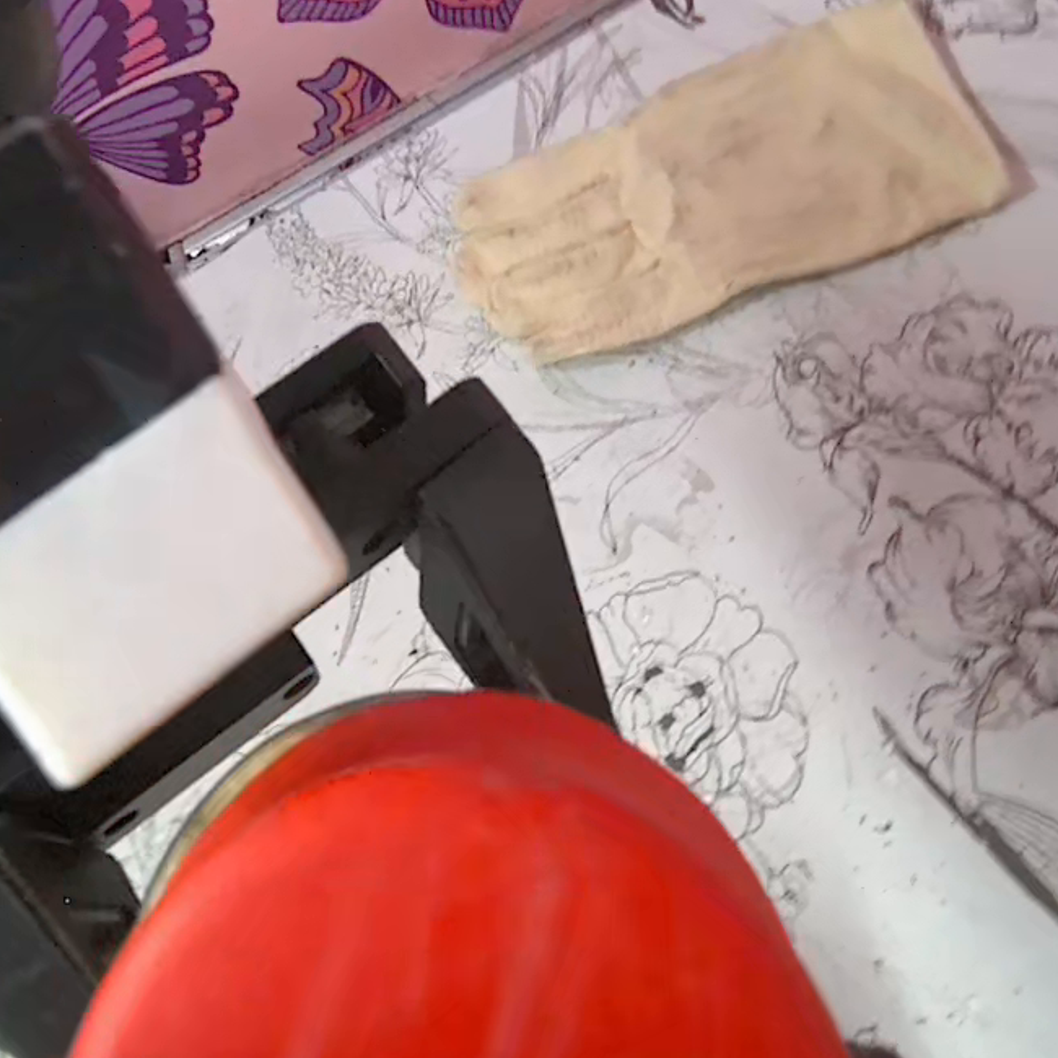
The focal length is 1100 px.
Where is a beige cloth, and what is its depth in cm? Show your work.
Location: (811, 155)
Edges: (465, 292), (966, 91)
Span in pixels = sqrt((966 - 465)^2 + (292 - 91)^2) = 540 px
Actual span: about 24.6 cm
Distance from the camera = focal length * actual span / span in pixels = 1100 * 24.6 / 540 = 50.1 cm
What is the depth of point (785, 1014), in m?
0.081
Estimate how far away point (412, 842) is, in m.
0.080
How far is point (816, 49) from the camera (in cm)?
53.8
